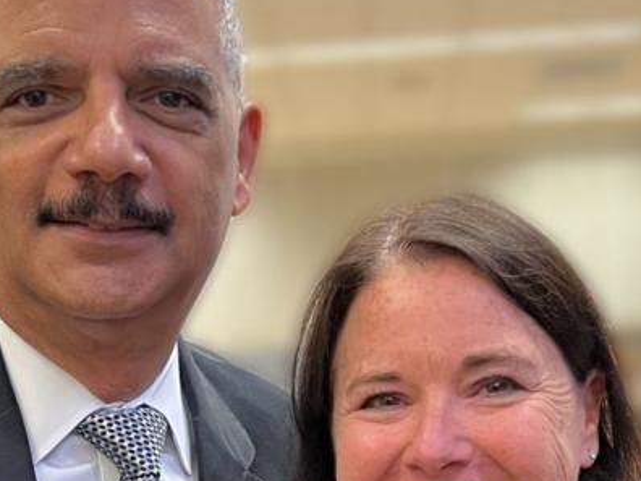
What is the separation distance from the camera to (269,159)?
38.8ft

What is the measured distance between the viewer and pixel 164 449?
1.63 meters

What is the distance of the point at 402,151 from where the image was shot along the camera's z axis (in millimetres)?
11816

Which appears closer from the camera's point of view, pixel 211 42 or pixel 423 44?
pixel 211 42

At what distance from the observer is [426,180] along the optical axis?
11.7m

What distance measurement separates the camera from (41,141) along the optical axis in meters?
1.48

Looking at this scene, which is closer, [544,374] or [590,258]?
[544,374]

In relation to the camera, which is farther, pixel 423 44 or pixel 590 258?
pixel 590 258

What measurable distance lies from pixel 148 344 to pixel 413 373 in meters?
0.30

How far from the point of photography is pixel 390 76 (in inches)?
397

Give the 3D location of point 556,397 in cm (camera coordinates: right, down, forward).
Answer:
(20, 13, 141)

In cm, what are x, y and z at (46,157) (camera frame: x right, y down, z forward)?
(-25, -7, 148)

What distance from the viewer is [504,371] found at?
54.7 inches

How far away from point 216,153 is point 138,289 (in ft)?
0.50

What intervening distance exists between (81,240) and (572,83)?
9366 mm

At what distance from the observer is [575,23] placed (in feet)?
29.9

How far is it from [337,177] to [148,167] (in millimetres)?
10257

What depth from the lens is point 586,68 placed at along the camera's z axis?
10.2m

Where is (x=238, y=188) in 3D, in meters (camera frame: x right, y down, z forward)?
(-0.08, -0.05, 1.67)

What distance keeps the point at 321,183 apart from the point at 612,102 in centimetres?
206

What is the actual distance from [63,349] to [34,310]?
1.9 inches

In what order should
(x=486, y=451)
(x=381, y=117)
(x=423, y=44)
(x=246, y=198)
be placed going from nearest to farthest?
(x=486, y=451) < (x=246, y=198) < (x=423, y=44) < (x=381, y=117)

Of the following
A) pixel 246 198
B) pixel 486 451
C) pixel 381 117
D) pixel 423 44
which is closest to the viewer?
pixel 486 451
